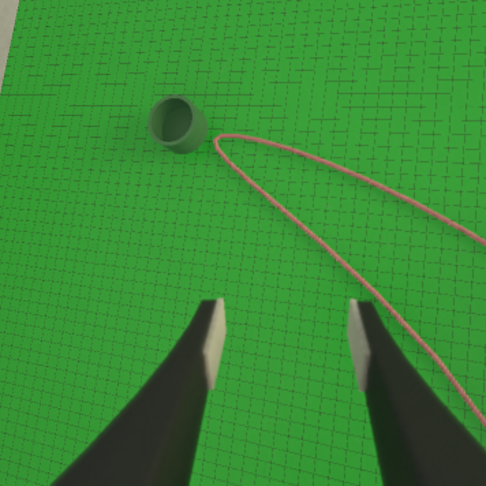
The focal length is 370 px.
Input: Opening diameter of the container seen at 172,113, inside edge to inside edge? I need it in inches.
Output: Approx. 1.3 inches
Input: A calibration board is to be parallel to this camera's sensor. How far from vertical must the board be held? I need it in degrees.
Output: Approx. 70°
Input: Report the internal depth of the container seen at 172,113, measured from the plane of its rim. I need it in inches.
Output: Approx. 0.6 inches
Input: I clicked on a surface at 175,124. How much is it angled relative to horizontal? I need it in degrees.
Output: Approx. 0°
